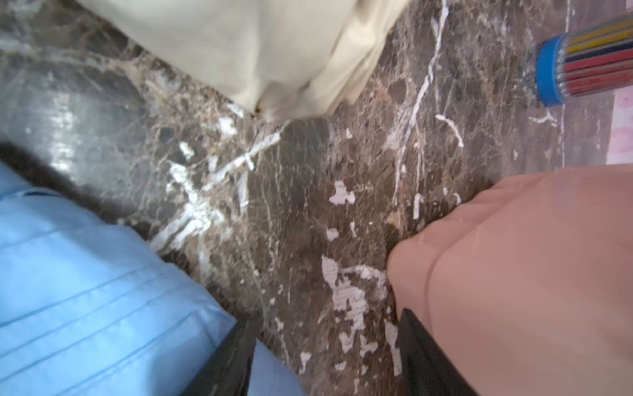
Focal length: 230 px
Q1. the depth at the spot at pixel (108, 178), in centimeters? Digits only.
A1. 9.5

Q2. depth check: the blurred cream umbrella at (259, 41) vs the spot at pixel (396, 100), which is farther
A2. spot at pixel (396, 100)

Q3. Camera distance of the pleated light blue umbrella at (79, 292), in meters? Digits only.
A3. 0.068

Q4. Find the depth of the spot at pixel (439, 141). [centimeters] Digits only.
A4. 18.7

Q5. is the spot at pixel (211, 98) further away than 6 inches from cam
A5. no

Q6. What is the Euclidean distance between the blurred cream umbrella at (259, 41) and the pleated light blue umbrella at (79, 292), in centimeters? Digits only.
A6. 8.4

